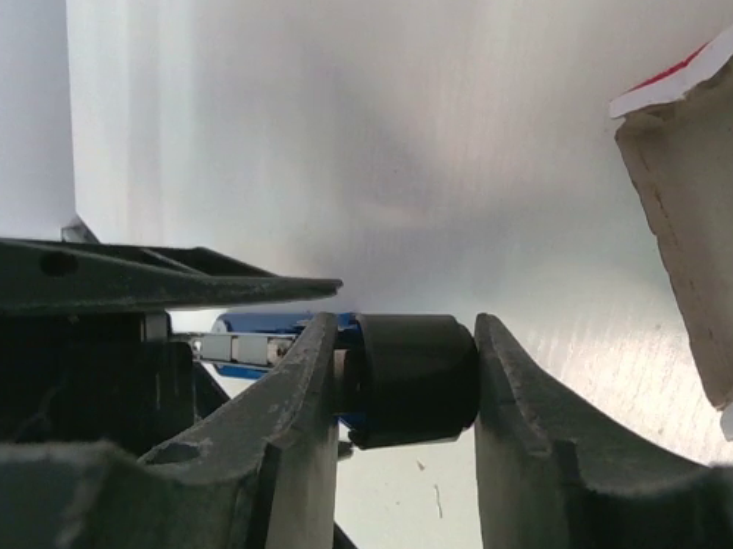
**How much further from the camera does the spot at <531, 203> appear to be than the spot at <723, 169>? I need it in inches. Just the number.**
1.9

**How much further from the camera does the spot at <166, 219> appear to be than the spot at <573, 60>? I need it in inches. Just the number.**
11.8

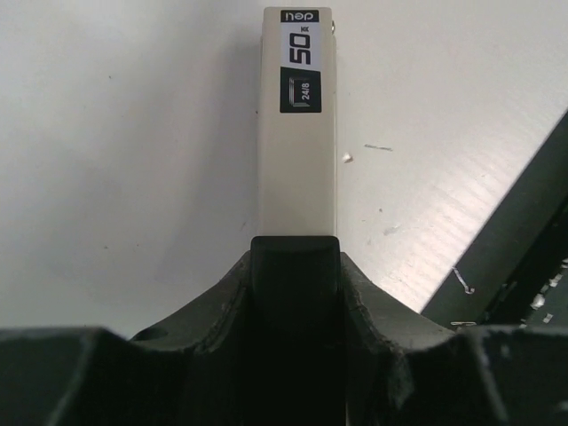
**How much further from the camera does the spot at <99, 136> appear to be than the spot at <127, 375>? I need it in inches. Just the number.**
5.7

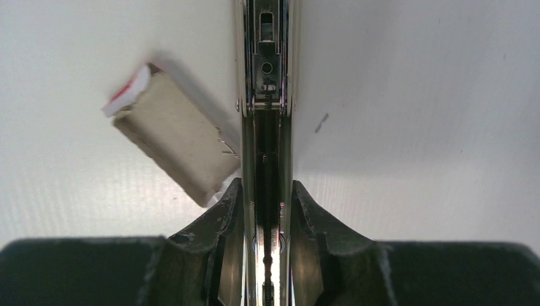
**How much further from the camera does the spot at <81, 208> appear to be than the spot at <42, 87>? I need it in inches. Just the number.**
1.0

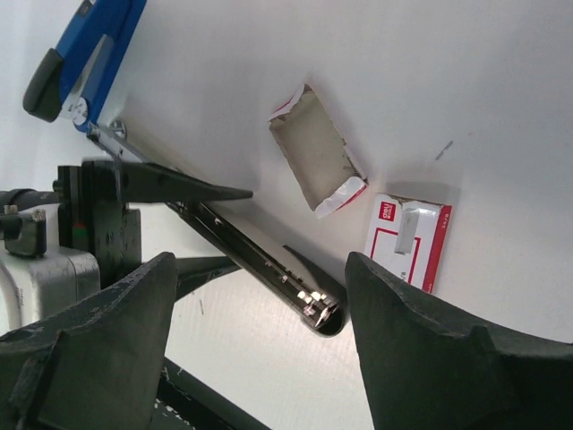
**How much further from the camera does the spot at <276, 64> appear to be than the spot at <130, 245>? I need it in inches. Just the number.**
1.5

